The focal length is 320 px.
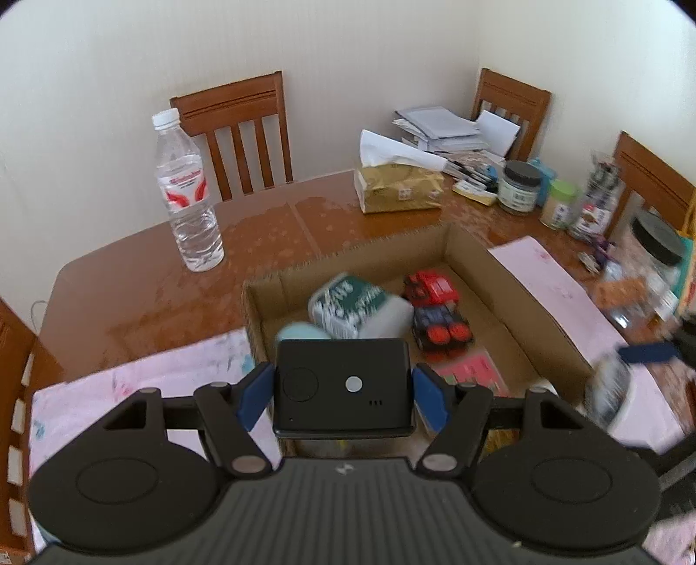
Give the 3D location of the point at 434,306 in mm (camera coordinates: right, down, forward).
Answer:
(89, 14, 314)

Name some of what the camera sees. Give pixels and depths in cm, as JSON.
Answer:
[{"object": "table", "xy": [131, 278], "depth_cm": 41.7}]

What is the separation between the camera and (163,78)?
764 millimetres

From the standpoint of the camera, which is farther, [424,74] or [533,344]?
[424,74]

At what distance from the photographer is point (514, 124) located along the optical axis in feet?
3.52

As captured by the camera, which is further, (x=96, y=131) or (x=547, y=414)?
(x=96, y=131)

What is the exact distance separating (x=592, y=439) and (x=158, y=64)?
121.8cm

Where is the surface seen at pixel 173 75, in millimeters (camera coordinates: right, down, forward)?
(-561, -711, 777)

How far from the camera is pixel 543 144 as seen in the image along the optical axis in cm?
102.2

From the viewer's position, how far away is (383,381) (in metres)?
0.14

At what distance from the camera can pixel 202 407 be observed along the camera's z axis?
0.271 ft

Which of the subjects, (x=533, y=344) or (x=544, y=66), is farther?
(x=544, y=66)

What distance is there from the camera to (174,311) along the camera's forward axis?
14.65 inches

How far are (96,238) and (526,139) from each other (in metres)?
1.76

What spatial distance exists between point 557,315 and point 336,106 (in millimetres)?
1105

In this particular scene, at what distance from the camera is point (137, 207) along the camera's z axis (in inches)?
40.41

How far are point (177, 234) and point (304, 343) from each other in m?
0.31

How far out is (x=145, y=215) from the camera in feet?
3.48
